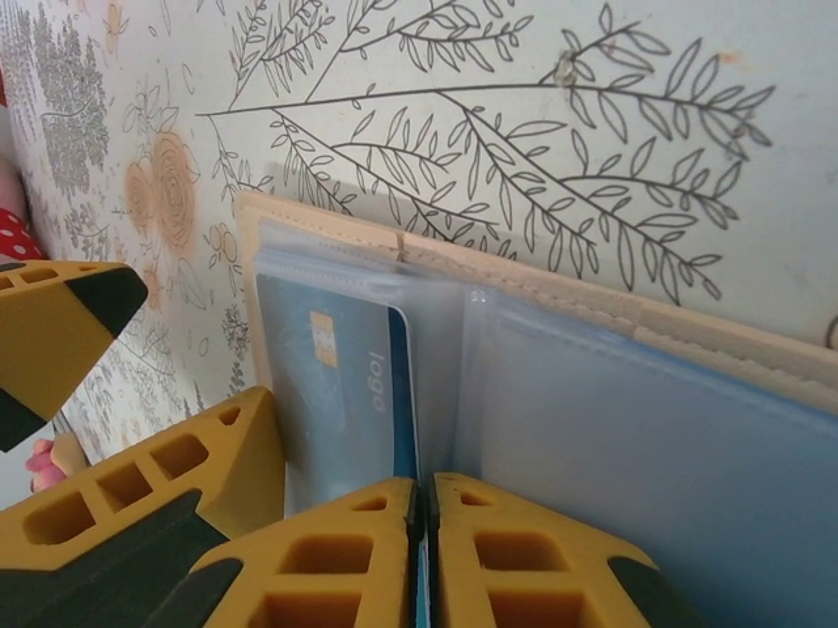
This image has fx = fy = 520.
[request] How much approach distance remains between the fingertips and the blue credit card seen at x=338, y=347? (in millimetres) Just the number.
[reply] 23
[request] Does reaching the blue credit card mean moving the hand left or right?
[reply] left
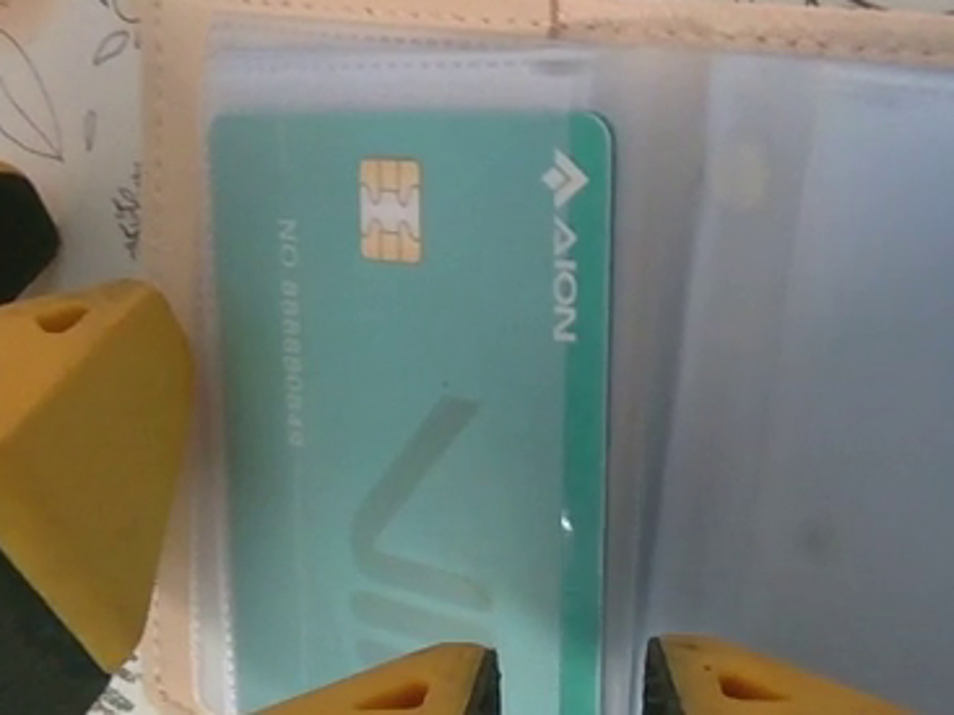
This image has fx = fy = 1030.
[request] How much approach distance remains between the fingertips and the teal credit card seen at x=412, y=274? (in millimetres) Just the number.
[reply] 34
[request] Does reaching the teal credit card mean moving the hand left or right?
[reply] left
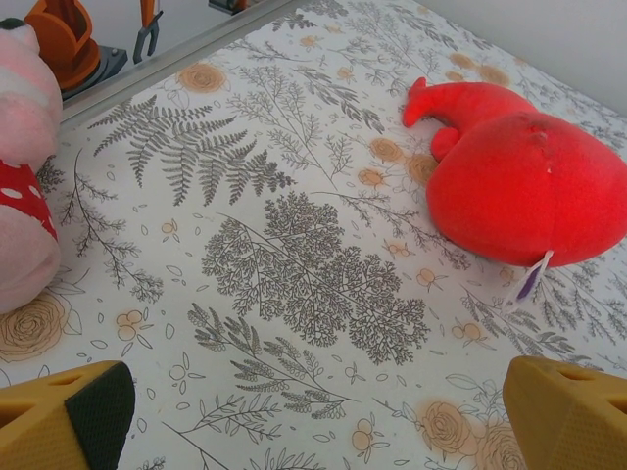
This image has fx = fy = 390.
[request] How much approach distance remains between the fingertips and the red plush? (in millimetres) Just the number.
[reply] 149
[request] Does reaching the red plush mean moving the hand left or right?
[reply] right
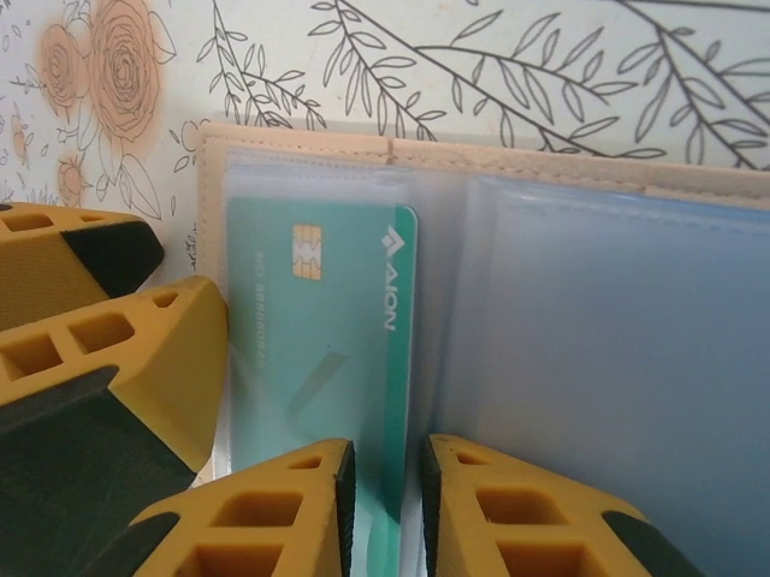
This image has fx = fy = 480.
[request] How much approach distance remains between the fingertips and the teal credit card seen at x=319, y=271? (in millimetres) Just the number.
[reply] 21
[request] Does reaching the teal credit card mean moving the hand left or right?
[reply] left
